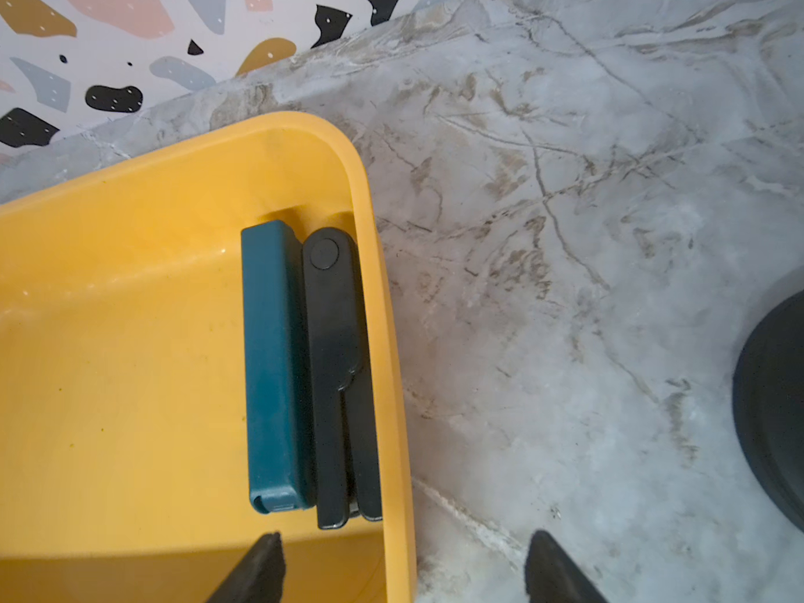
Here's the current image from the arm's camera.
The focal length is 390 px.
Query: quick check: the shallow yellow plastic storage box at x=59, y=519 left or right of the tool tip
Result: Left.
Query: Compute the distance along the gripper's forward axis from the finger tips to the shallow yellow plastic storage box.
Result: 4.3 inches.
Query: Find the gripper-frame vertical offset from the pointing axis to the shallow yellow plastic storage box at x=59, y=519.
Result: Down by 4.9 inches.
